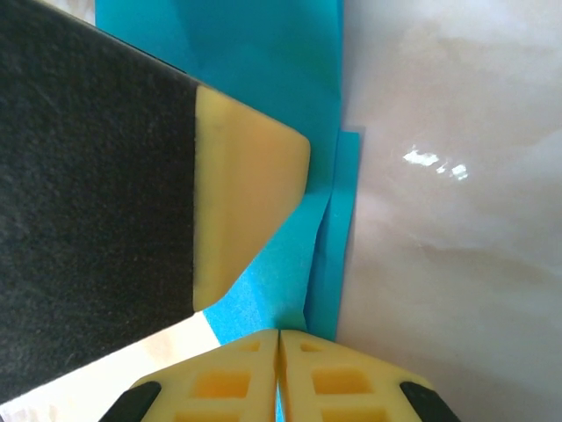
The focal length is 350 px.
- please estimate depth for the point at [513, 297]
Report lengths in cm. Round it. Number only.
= 6
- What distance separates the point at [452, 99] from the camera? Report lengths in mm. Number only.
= 65
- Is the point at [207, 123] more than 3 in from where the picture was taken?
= Nope.
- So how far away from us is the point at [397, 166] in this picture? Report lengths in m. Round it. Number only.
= 0.07
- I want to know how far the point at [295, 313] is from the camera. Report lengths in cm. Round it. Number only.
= 9
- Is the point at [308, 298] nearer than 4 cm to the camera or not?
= Nope.
